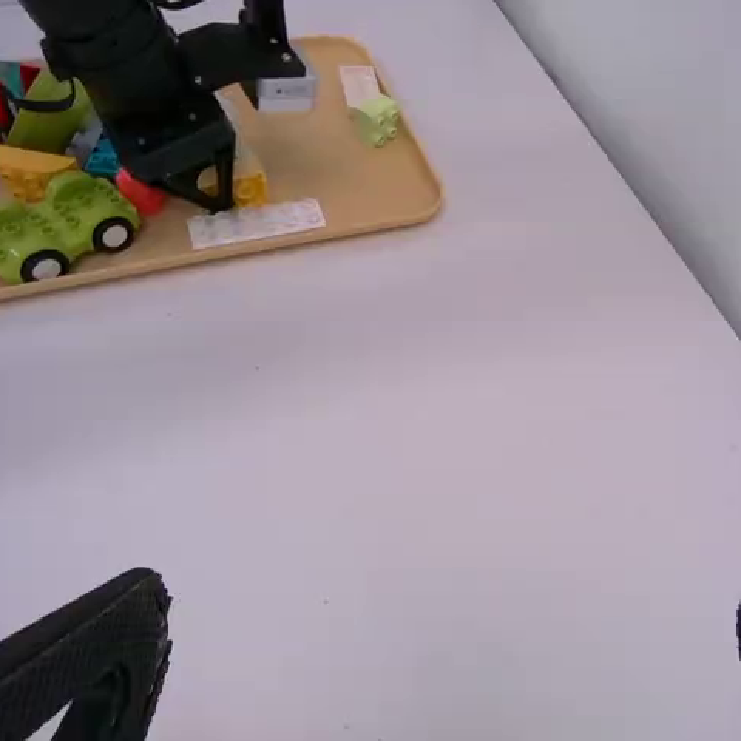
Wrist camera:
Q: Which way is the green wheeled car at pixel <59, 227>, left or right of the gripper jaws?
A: left
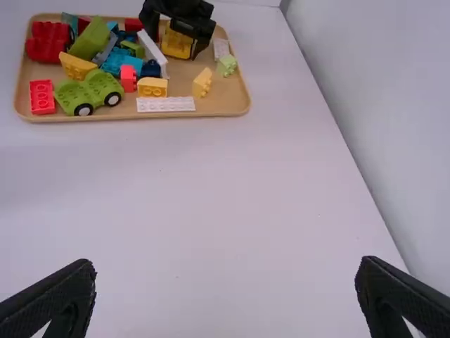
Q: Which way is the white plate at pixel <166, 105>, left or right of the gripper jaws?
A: left
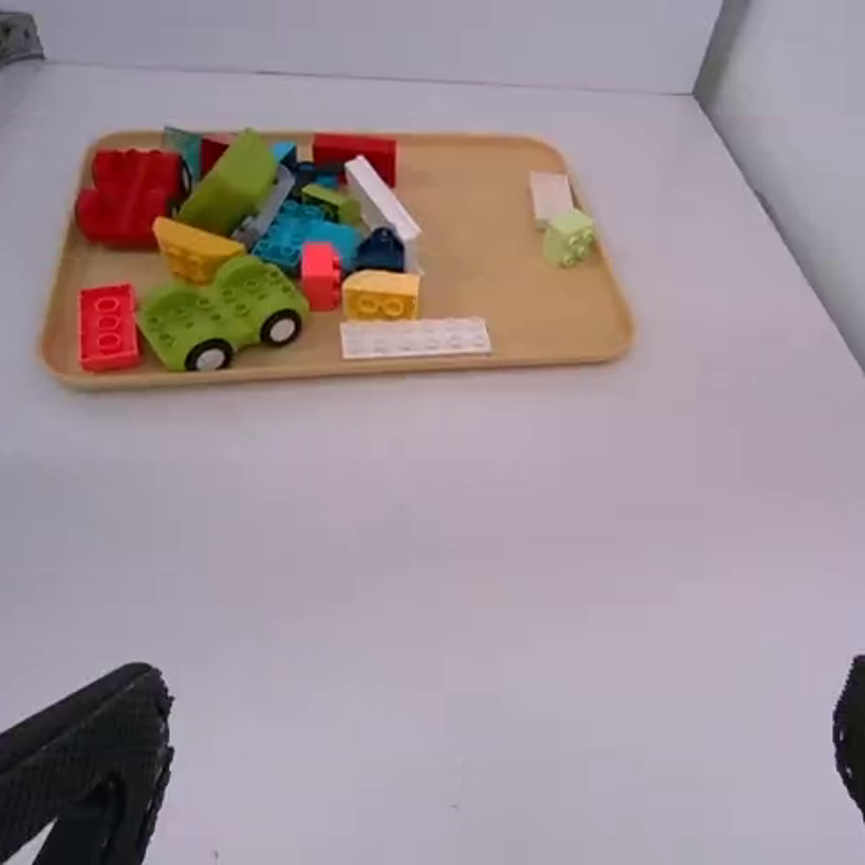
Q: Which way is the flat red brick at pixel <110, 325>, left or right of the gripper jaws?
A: left
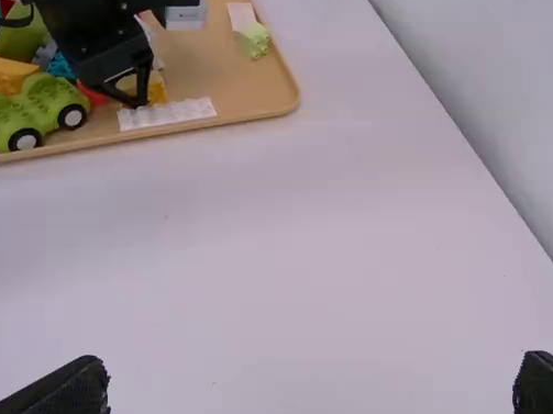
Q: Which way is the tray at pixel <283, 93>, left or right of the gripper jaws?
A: left
